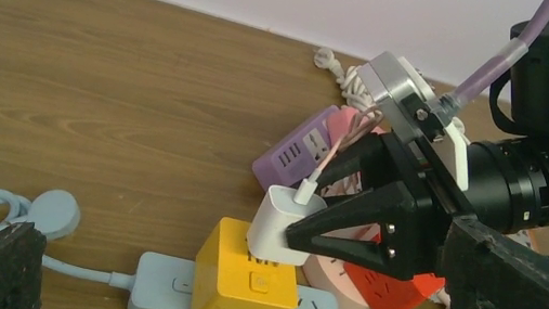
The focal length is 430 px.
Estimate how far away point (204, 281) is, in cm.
30.0
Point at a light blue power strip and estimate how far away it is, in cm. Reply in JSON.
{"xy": [161, 291], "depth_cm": 31.8}
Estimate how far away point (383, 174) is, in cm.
27.8
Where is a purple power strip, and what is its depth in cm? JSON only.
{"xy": [289, 162], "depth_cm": 44.8}
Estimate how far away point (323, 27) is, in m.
0.751
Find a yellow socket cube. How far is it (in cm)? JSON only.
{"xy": [244, 294], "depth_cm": 27.5}
